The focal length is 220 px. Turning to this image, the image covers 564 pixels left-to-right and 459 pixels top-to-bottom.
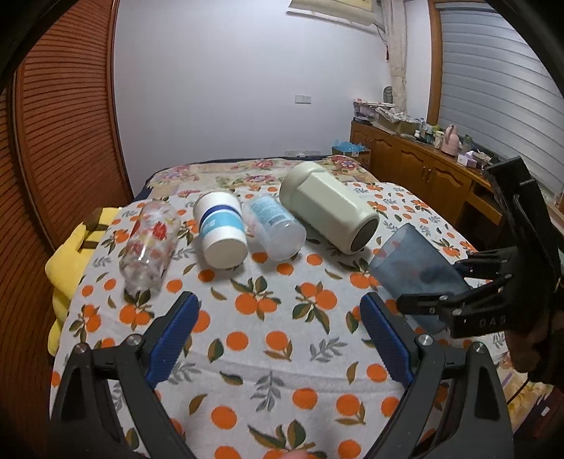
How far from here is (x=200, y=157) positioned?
2.00 meters

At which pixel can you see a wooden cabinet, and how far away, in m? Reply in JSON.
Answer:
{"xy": [423, 166], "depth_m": 1.309}

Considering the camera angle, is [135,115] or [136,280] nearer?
[136,280]

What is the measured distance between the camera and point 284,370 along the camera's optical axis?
0.528 feet

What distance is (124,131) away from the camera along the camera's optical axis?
62.04 inches

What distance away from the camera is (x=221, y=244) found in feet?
0.75

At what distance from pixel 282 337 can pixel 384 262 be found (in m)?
0.12

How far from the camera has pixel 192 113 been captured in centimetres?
171.7

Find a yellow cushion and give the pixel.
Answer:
(71,254)

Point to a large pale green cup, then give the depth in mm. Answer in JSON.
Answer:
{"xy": [328, 205], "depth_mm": 268}

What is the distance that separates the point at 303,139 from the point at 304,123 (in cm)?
18.4

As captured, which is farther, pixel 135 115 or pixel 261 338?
pixel 135 115

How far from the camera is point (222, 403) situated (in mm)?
132

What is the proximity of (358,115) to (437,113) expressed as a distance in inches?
35.33

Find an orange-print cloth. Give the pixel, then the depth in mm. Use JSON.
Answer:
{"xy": [268, 353], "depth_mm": 174}

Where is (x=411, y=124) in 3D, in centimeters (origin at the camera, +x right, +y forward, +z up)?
(114.6, 146.7, 96.9)

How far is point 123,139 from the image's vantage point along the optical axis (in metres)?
1.62

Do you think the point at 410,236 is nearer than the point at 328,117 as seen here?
Yes

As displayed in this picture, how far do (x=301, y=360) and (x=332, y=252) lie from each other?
15.8 cm

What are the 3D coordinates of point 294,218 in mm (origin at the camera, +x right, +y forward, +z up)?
(16, 261, 20)

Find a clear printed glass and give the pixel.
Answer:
[150, 244]

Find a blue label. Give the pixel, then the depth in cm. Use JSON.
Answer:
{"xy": [267, 210], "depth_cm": 26.8}

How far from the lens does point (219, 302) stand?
0.709 ft
